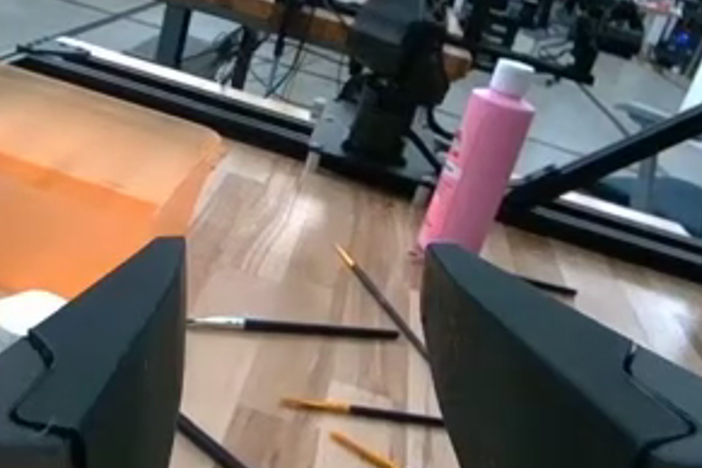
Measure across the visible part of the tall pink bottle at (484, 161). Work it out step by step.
Physical size ≈ 4.9 cm
Edges: (452, 149), (513, 172)
Apparent size = √((513 - 452)² + (172 - 149)²) = 65 px
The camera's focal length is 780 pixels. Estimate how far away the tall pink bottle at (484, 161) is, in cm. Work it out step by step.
Depth = focal length × physical size / apparent size = 780 × 4.9 / 65 = 58.8 cm
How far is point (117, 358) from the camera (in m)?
0.071
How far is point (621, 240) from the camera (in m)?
0.784
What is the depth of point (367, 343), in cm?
48.4
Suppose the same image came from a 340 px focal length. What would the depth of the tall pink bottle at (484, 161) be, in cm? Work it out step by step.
Depth = focal length × physical size / apparent size = 340 × 4.9 / 65 = 25.6 cm
